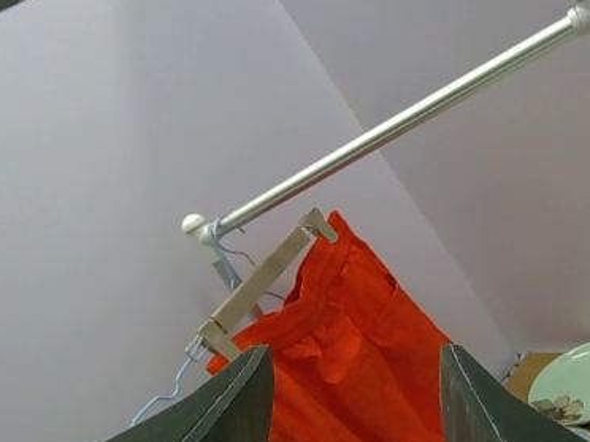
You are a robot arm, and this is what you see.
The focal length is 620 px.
Determine whether pixel (229, 227) is located at a distance greater than 54cm from the camera.
Answer:
Yes
Which would the camera see as farther away: pixel (356, 146) or pixel (513, 338)?
Answer:
pixel (513, 338)
Range to pixel (241, 366) in centimeters? Leave out the unit.
Answer:
13.0
Compare the depth of pixel (357, 84) and pixel (153, 165). Which is farther?
Answer:
pixel (357, 84)
